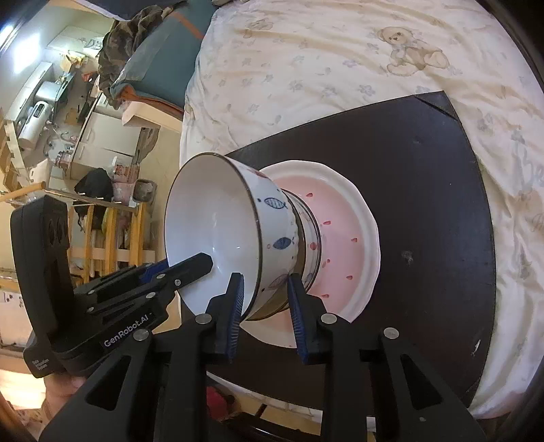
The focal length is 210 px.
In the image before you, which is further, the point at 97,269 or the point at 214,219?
the point at 97,269

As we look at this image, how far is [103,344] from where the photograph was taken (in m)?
0.070

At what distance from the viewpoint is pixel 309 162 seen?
20.7 centimetres

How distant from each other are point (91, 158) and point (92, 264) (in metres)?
1.183

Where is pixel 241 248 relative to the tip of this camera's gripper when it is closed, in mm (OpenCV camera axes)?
(-19, -19, 37)

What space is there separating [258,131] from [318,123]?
105 mm

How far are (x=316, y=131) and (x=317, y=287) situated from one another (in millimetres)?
198

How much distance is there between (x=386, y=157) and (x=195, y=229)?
0.213 m

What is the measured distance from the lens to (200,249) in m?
0.176

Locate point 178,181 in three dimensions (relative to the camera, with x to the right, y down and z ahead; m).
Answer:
(-0.068, -0.036, 0.155)

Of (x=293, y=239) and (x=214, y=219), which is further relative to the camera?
(x=214, y=219)

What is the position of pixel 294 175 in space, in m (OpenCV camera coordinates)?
(0.034, -0.056, 0.222)

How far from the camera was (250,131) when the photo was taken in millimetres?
329

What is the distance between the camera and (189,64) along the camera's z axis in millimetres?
503

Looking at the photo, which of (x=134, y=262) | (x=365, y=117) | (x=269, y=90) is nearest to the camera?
(x=365, y=117)

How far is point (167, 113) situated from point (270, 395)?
69.8 centimetres

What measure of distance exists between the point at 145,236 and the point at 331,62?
5.557 ft

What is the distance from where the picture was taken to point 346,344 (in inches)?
2.38

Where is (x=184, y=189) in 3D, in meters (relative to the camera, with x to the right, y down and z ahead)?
(-0.064, -0.029, 0.159)

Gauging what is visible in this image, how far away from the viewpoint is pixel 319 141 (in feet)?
0.829

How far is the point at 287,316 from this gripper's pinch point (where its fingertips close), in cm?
11.0

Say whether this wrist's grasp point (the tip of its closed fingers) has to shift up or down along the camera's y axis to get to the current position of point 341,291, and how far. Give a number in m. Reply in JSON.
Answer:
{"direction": "down", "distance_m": 0.027}

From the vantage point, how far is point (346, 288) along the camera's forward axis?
7.27 inches

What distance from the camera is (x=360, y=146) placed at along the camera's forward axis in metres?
0.219

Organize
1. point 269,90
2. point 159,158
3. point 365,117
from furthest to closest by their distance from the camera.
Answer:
point 159,158 → point 269,90 → point 365,117

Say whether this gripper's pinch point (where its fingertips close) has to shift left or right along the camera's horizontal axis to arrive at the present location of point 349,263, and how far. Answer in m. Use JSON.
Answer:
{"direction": "right", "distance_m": 0.082}

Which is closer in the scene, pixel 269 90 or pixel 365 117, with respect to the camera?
pixel 365 117
